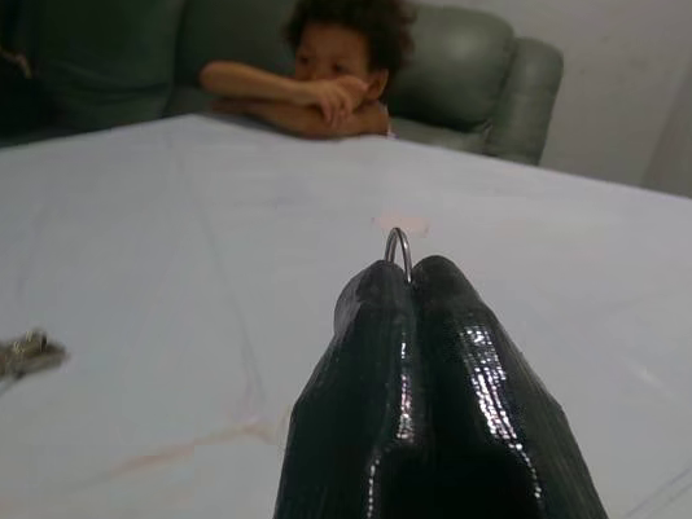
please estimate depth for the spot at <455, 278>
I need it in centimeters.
8.3 cm

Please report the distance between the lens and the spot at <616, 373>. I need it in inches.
12.0 in

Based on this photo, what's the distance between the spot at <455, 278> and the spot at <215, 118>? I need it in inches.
31.4 in

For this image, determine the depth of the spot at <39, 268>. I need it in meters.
0.318 m

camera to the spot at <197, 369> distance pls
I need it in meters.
0.255 m

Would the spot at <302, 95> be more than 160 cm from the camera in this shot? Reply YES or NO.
NO

